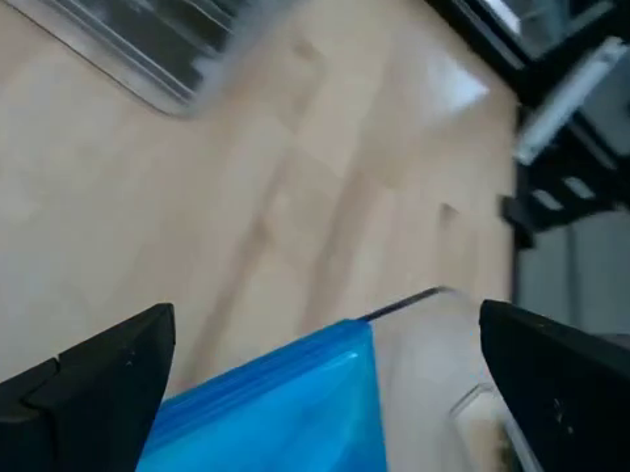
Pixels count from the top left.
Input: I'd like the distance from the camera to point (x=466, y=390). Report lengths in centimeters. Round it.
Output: 30 cm
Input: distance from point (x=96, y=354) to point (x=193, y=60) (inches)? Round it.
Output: 8 in
